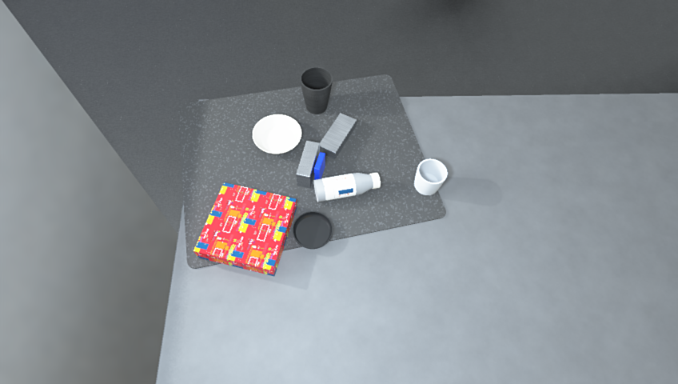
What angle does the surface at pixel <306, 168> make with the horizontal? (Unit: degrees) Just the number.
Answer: 1
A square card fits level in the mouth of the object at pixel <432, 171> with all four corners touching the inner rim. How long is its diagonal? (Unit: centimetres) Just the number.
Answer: 5.1
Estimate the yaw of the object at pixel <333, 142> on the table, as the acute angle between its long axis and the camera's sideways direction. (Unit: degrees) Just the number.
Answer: 63
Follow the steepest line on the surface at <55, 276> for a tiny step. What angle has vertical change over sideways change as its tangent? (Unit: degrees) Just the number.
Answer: 90
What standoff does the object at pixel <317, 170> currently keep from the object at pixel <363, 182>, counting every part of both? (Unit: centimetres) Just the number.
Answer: 0.6
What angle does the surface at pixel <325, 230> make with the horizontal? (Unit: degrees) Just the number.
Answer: 2
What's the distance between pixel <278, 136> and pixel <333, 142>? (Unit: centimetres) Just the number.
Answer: 12.0
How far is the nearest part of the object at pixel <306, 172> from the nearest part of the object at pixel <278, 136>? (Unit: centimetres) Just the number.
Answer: 2.0
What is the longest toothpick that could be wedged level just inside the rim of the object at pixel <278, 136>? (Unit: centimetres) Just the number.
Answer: 9.7
